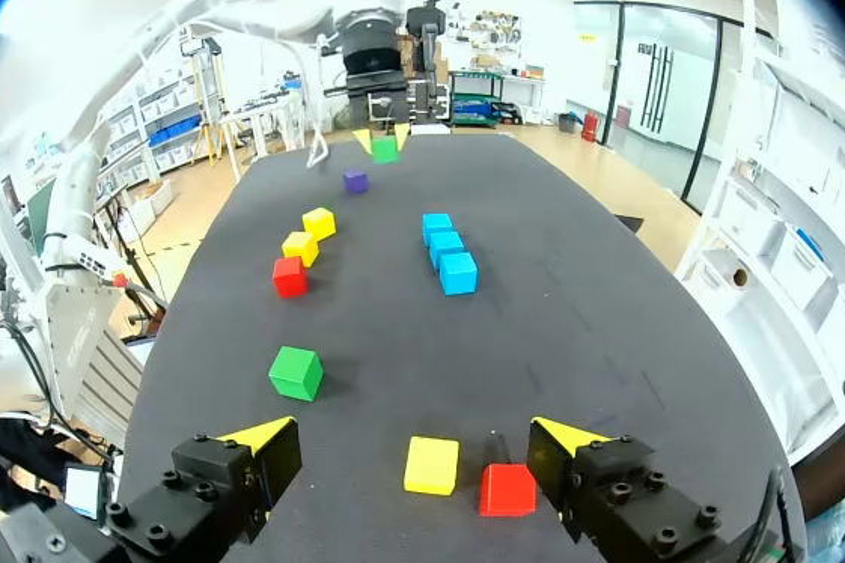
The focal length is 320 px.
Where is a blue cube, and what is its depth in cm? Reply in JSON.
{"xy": [457, 268], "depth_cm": 30.3}
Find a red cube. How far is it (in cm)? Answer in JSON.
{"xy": [508, 496], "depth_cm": 16.0}
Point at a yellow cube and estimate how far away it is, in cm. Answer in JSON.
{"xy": [434, 458], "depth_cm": 17.7}
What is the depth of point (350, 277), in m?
0.337
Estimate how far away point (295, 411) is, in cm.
22.7
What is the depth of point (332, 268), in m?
0.348
